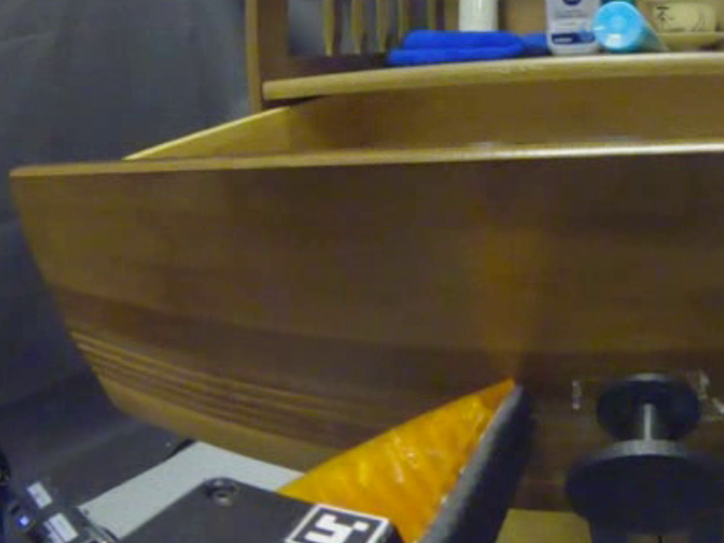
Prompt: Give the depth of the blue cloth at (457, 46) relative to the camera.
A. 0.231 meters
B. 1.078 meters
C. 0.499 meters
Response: C. 0.499 meters

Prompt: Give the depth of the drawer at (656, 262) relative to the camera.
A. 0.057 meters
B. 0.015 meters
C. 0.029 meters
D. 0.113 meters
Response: D. 0.113 meters

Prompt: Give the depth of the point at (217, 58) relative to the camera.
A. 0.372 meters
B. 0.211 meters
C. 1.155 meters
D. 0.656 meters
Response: C. 1.155 meters

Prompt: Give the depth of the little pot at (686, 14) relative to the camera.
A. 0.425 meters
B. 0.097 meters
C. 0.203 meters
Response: A. 0.425 meters

